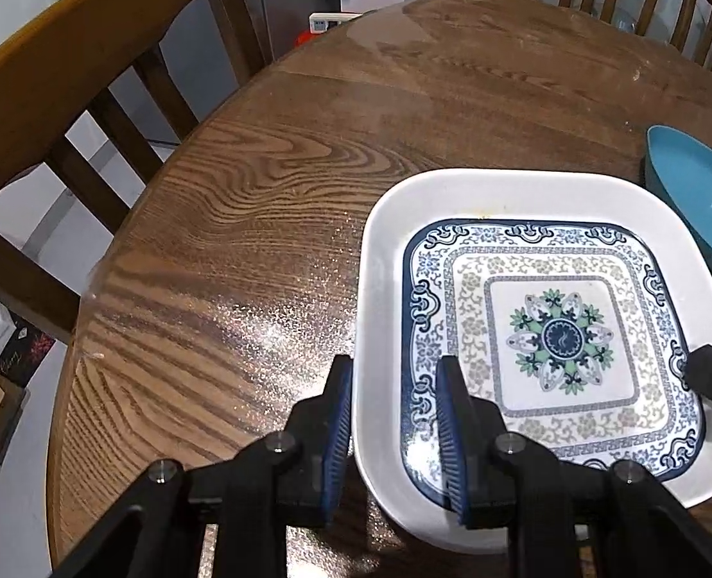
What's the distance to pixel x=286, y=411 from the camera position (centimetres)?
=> 16.3
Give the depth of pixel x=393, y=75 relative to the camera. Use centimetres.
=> 28.4
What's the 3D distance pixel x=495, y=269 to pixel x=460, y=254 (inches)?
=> 0.6
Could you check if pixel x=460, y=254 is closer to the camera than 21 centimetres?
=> Yes.
